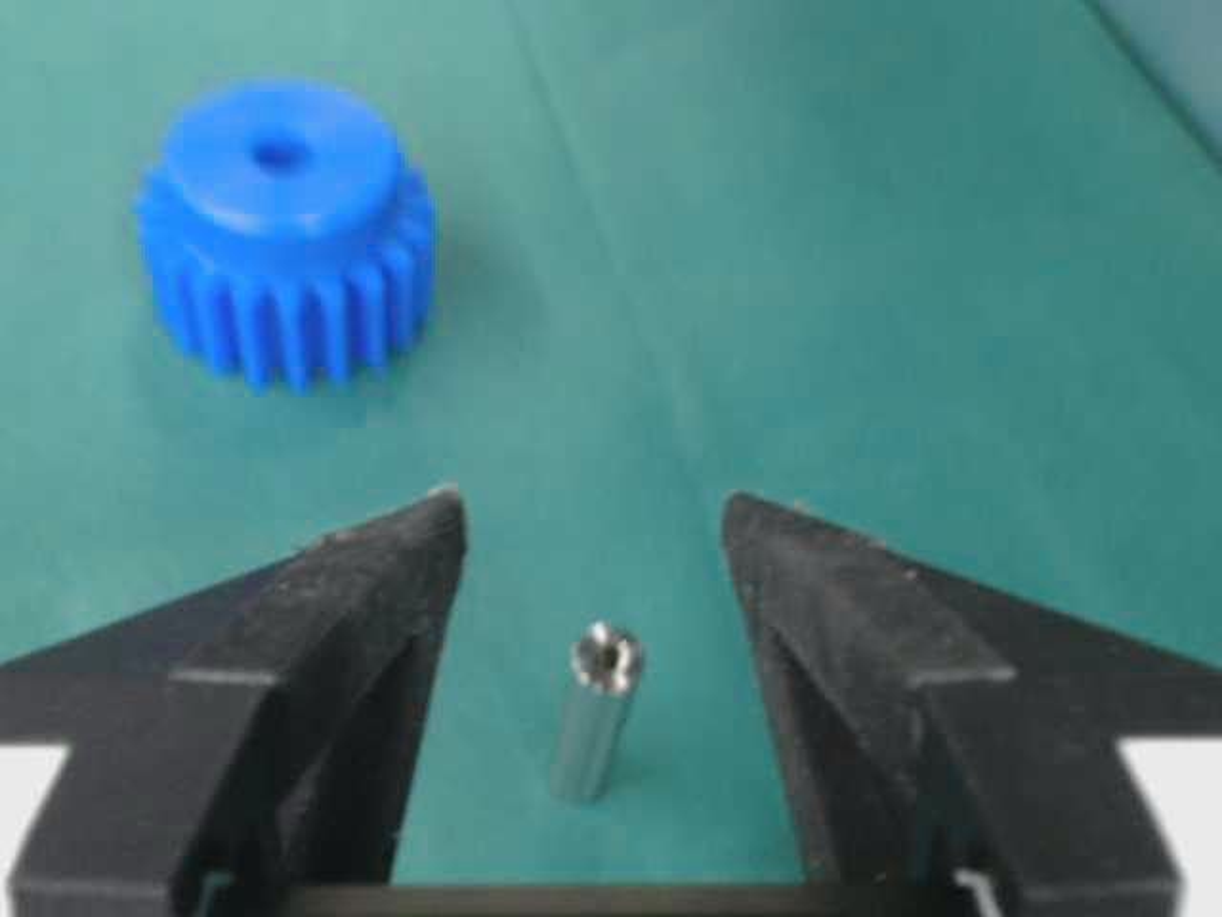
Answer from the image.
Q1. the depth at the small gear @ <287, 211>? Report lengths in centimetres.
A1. The depth at the small gear @ <287, 211> is 25.8 centimeters.

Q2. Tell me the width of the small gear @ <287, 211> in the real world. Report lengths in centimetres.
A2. To fit around the small gear @ <287, 211>, the fingers should spread 6.3 centimeters.

